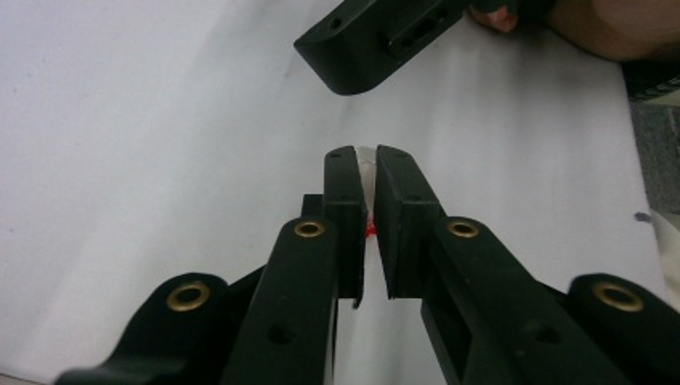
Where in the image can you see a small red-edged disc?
(369, 230)

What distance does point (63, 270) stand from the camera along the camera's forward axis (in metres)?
0.126

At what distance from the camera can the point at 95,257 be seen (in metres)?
0.128

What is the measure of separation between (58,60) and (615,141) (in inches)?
10.54

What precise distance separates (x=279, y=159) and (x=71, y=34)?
5.57 inches

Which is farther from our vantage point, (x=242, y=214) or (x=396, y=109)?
(x=396, y=109)

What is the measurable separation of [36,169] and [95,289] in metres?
0.065

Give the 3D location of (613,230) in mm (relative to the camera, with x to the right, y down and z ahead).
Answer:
(105, 14, 132)

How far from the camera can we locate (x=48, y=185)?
0.466 ft

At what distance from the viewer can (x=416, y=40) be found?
0.085 m

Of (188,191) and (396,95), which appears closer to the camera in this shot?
(188,191)

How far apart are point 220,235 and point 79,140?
0.082 m

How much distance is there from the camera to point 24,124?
0.513 feet

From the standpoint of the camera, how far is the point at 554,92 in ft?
0.537

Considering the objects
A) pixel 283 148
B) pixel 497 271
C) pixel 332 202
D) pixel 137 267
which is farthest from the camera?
pixel 283 148

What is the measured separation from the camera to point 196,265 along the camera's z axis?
12.7cm

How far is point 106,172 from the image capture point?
145 mm

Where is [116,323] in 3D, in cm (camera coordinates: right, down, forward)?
(-7.6, 4.5, 11.8)
